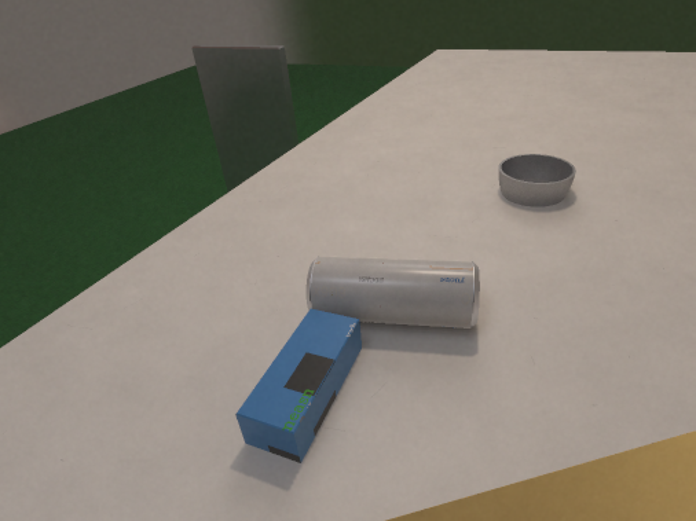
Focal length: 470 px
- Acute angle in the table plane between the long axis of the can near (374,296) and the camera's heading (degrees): 77
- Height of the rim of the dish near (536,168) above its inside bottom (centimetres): 3
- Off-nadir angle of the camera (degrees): 55
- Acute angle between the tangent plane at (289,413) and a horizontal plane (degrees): 0
